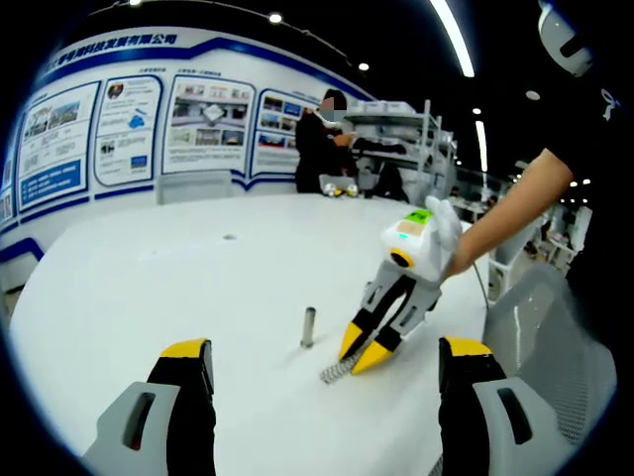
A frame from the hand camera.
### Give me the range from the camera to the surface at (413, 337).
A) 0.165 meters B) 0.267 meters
B

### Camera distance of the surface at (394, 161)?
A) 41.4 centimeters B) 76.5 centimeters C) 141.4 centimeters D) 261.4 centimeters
D

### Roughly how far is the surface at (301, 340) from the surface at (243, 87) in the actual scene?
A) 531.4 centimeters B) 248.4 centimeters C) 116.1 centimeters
B

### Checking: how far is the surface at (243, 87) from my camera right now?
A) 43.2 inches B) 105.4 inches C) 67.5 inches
C

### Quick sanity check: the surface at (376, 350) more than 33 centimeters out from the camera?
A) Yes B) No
B

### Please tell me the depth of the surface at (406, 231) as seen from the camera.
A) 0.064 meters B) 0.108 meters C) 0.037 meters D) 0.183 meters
D

